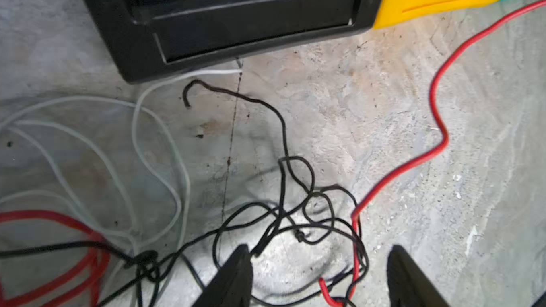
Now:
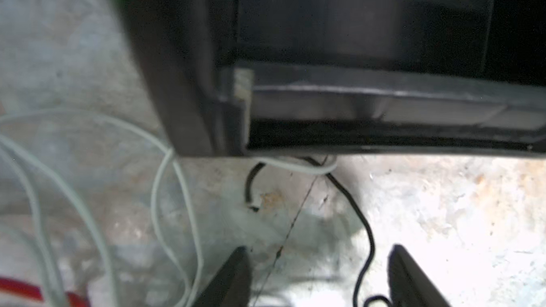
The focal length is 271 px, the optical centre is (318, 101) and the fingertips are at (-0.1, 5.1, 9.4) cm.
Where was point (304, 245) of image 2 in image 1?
[244, 151]
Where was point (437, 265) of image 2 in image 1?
[346, 139]
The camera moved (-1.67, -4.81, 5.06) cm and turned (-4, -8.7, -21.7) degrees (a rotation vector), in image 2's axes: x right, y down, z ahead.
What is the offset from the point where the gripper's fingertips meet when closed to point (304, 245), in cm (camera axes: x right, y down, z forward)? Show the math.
Same point in image 1: (244, 151)
Lens distortion: small
Without the rotation = (244, 151) rotated by (4, 8.7, 21.7) degrees = (277, 109)
Disparity in y = 109 - 245 = -136 px
Pixels from centre = 109 - 101 = 8 px
Depth = (focal length * move down - pixels from centre * move ahead) / disparity = (271 * (-4.81) - 8 * 5.06) / (-136) = (-1303.51 - 40.48) / (-136) = -1343.99 / (-136) = 9.9 cm
Right of the camera: about -0.5 cm
Down from the camera: about 4.9 cm
From the fingertips = (right, down, depth) - fingertips = (-0.5, 4.9, 9.9) - (-0.1, 5.1, 9.4) = (-0.4, -0.2, 0.5) cm
Would closing now pinch that exact spot? maybe
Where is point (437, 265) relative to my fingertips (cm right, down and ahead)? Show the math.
Same point in image 1: (346, 139)
Lens distortion: small
Without the rotation = (346, 139) rotated by (4, 8.7, 21.7) degrees = (374, 136)
Disparity in y = 136 - 265 = -129 px
Pixels from centre = 136 - 101 = 35 px
Depth = (focal length * move down - pixels from centre * move ahead) / disparity = (271 * (-4.81) - 35 * 5.06) / (-129) = (-1303.51 - 177.1) / (-129) = -1480.61 / (-129) = 11.5 cm
Right of the camera: about 5.0 cm
Down from the camera: about 6.5 cm
From the fingertips = (right, down, depth) - fingertips = (5.0, 6.5, 11.5) - (-0.1, 5.1, 9.4) = (5.1, 1.4, 2.1) cm
Would closing now pinch that exact spot? no
